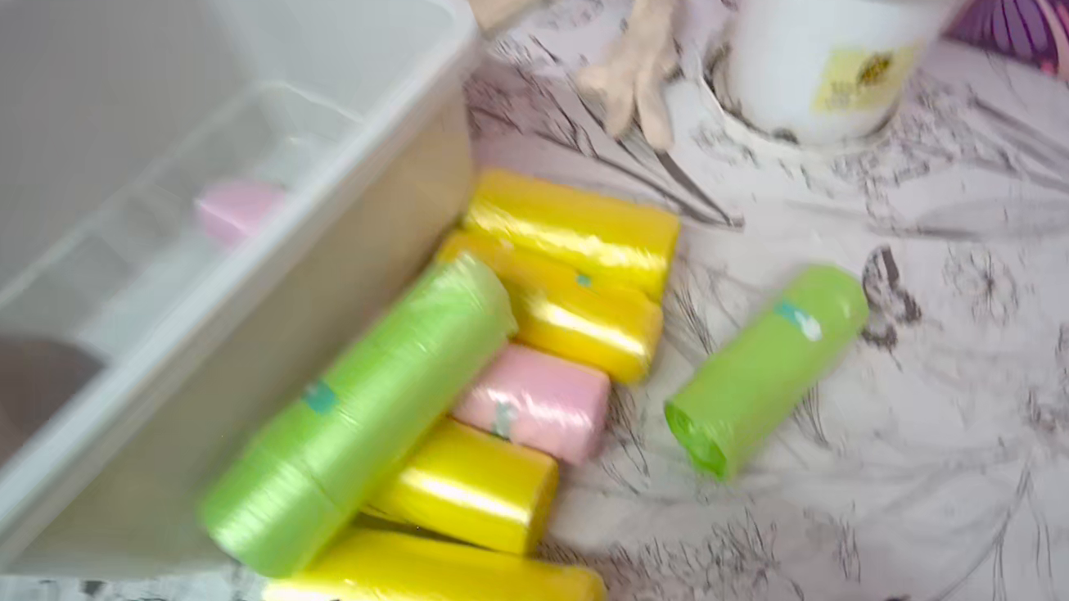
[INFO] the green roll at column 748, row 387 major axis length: 13.6 cm
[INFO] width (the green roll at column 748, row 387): 4.7 cm
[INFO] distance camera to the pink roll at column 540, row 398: 28.3 cm
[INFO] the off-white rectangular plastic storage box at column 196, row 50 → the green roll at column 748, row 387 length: 37.3 cm
